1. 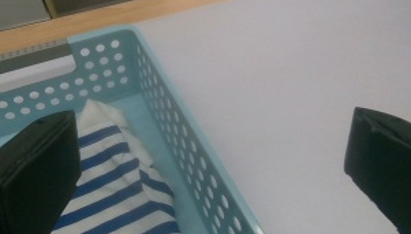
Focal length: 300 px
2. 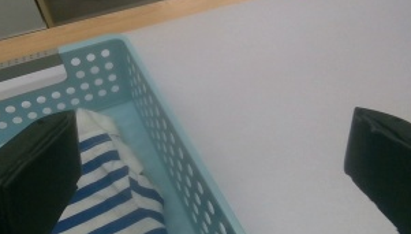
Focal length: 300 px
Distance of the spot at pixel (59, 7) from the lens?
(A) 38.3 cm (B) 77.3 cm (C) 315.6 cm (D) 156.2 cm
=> (D) 156.2 cm
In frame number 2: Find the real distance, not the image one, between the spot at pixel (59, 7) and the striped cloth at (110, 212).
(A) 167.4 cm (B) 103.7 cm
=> (A) 167.4 cm
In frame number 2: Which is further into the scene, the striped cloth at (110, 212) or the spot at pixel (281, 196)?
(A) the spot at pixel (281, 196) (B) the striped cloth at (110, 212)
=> (A) the spot at pixel (281, 196)
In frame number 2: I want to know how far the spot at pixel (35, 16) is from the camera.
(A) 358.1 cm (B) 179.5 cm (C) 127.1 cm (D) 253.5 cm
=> (C) 127.1 cm
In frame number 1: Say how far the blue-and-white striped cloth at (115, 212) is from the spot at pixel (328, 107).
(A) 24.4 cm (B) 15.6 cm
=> (A) 24.4 cm
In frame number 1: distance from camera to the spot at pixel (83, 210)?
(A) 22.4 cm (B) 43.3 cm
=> (A) 22.4 cm
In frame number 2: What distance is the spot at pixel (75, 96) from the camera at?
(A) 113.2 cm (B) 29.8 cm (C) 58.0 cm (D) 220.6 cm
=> (B) 29.8 cm
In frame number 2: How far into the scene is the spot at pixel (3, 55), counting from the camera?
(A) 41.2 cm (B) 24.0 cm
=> (A) 41.2 cm
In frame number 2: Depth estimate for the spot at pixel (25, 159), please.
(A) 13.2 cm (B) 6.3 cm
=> (B) 6.3 cm
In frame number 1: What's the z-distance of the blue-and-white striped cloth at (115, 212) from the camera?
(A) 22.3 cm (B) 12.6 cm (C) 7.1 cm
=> (A) 22.3 cm
